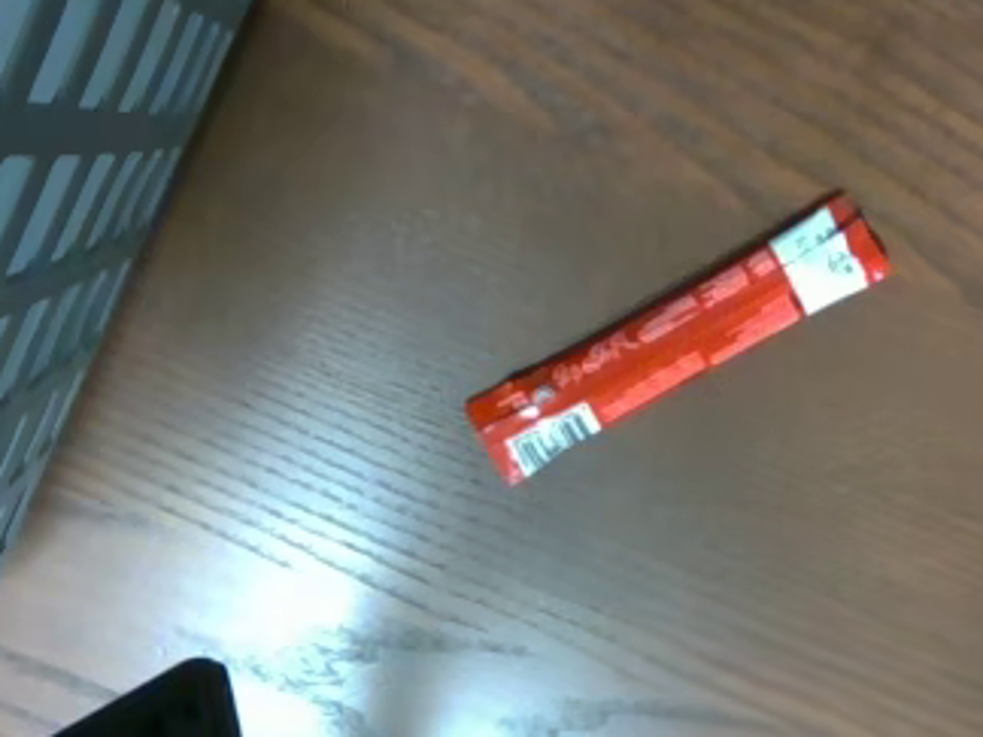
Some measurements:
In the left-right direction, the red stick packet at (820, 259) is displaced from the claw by 6.4cm to the right.
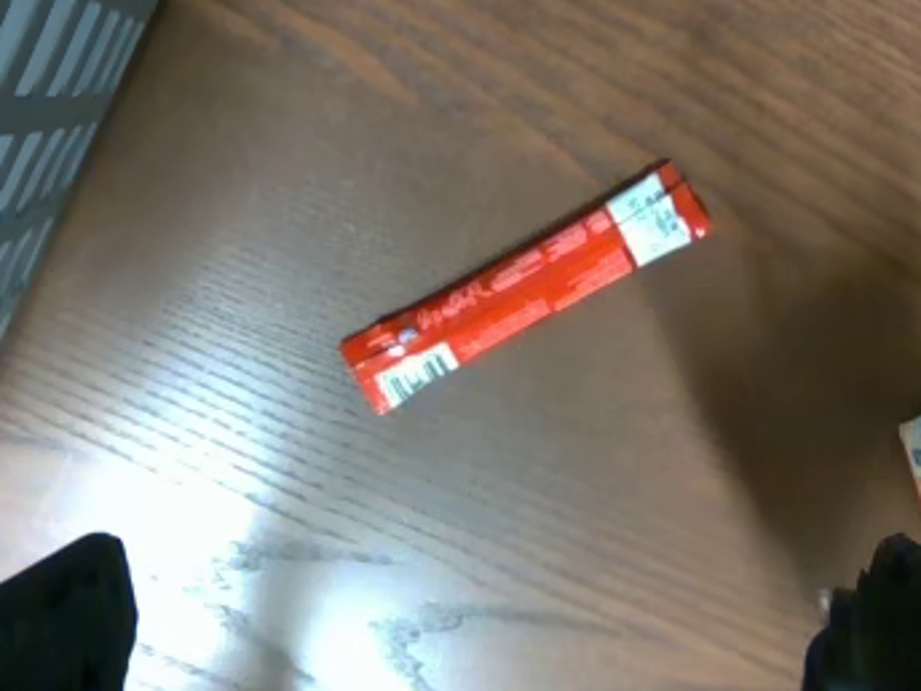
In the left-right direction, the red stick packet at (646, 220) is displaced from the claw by 6.5cm to the right.
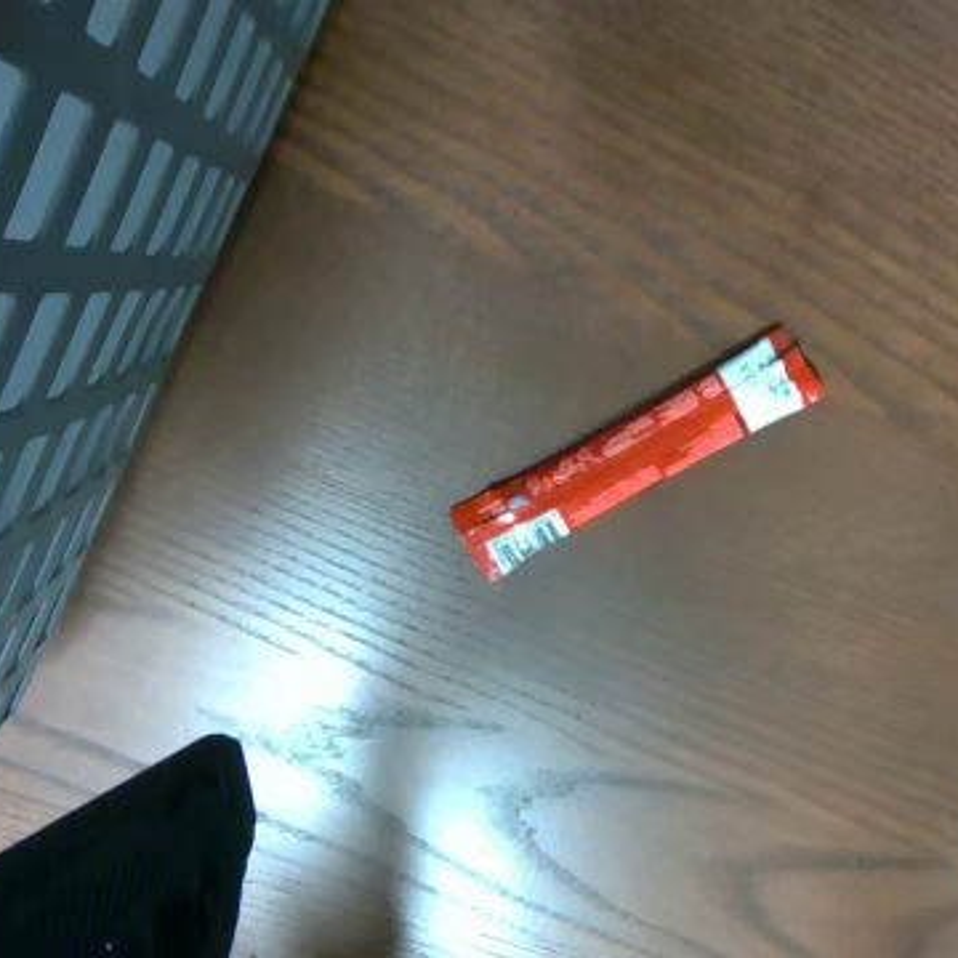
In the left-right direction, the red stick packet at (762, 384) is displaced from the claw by 6.4cm to the right.
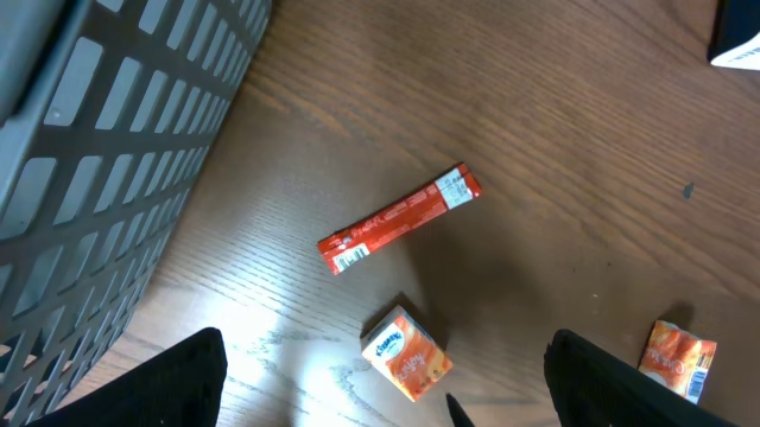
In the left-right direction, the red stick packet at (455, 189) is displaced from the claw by 6.8cm to the right.
